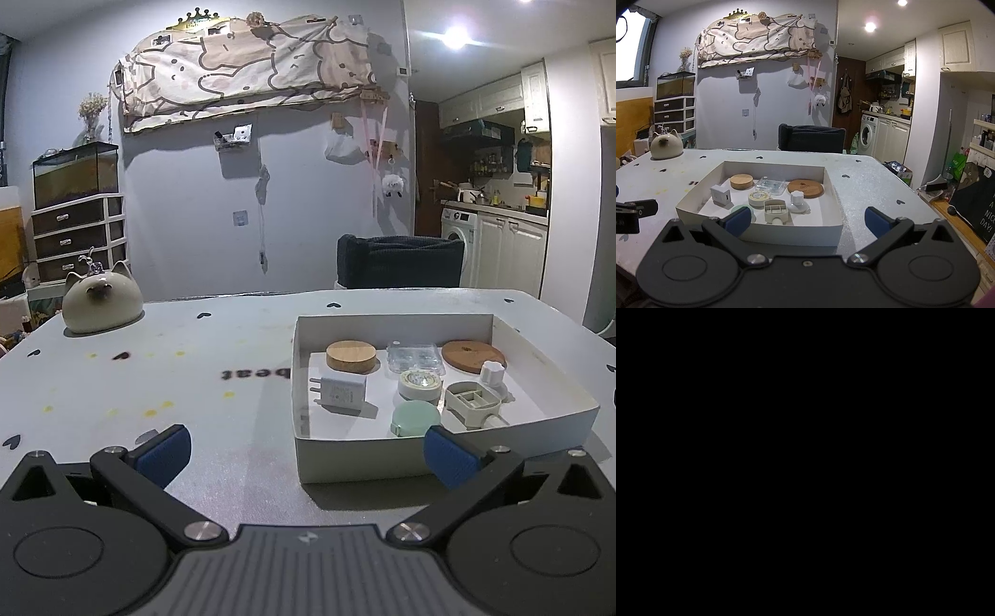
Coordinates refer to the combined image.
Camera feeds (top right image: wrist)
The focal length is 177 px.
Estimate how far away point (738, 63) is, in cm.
110.3
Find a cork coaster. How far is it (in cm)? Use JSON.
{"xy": [805, 187], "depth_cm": 47.4}
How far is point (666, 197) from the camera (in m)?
0.354
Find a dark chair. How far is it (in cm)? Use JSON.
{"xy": [811, 138], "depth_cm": 93.8}
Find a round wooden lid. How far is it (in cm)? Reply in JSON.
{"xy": [741, 181], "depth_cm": 45.2}
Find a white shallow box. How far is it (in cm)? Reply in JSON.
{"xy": [791, 234], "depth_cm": 26.8}
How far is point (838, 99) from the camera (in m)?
3.260
